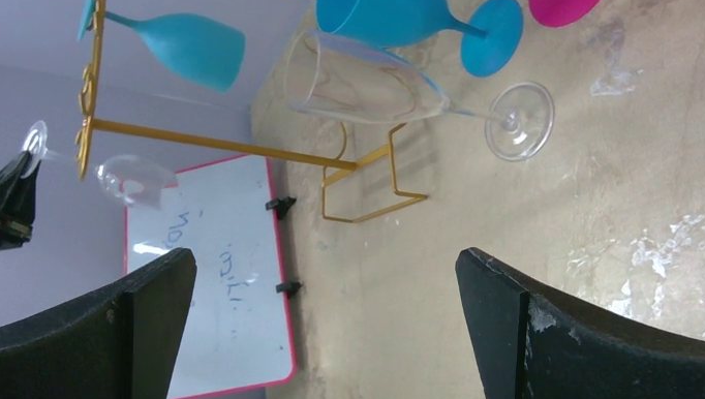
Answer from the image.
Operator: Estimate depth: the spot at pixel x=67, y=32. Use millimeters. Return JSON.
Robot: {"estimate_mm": 811}
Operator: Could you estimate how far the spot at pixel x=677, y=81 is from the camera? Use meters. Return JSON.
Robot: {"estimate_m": 0.297}
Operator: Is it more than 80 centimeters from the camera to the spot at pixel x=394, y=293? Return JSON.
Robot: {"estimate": false}
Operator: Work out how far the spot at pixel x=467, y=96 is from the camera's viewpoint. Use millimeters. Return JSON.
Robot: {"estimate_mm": 457}
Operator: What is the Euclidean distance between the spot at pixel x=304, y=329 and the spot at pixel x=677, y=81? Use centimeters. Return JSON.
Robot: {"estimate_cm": 58.9}
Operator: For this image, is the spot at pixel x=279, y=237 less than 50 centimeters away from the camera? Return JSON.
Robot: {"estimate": false}
